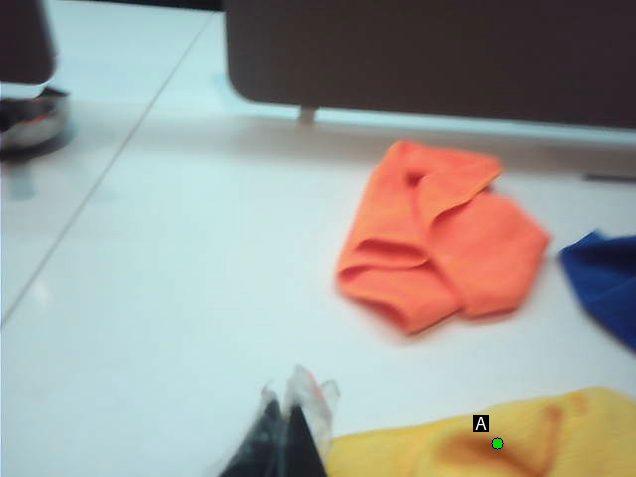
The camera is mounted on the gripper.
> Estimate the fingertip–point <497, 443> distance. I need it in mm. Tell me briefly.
The Euclidean distance from the gripper fingertips to point <497, 443> is 152 millimetres.
